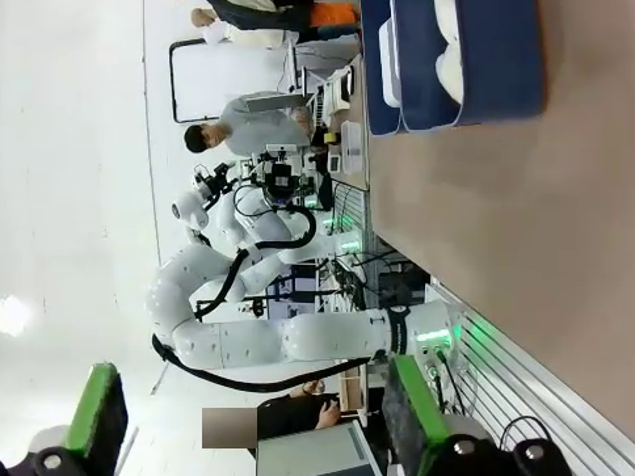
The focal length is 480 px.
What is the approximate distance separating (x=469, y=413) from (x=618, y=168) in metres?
0.795

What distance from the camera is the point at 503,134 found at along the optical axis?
53.1 cm

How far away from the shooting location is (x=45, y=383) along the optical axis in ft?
13.586

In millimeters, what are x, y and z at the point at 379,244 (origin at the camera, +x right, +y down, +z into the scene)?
(285, 30, 2161)

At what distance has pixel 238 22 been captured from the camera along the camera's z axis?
137.68 inches

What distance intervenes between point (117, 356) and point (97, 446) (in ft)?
16.010

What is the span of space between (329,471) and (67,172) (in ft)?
13.132

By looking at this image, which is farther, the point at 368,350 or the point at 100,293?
the point at 100,293

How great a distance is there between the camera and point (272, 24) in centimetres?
364.8

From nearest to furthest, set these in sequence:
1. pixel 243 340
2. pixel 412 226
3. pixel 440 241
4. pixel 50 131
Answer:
pixel 440 241
pixel 412 226
pixel 243 340
pixel 50 131

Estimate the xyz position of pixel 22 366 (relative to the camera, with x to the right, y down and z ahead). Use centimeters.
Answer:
(-302.3, 133.7, 412.8)

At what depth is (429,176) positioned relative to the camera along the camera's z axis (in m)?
0.824

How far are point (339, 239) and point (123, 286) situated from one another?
2.931 m

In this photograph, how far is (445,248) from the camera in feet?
2.496

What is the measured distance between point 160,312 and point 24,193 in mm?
3897

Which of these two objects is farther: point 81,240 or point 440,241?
point 81,240

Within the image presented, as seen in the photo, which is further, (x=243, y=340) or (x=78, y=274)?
(x=78, y=274)

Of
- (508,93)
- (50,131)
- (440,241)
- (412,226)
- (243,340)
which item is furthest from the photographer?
(50,131)

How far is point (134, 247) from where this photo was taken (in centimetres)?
442.6

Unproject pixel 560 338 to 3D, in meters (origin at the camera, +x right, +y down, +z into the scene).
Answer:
(0.246, 0.101, 0.430)

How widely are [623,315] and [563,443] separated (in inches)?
15.57

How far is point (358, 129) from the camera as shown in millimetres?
2152

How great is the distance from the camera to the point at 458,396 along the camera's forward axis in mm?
1030
